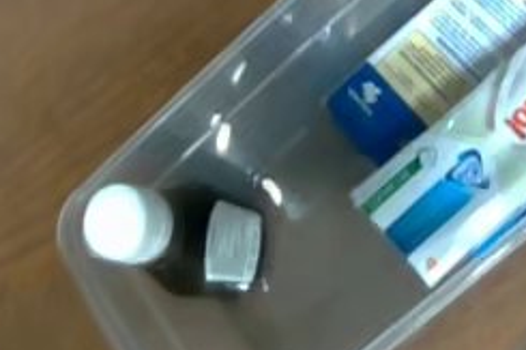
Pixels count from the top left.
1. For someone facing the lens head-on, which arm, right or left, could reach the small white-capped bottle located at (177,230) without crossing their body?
right
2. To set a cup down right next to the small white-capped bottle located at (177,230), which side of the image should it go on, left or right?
left
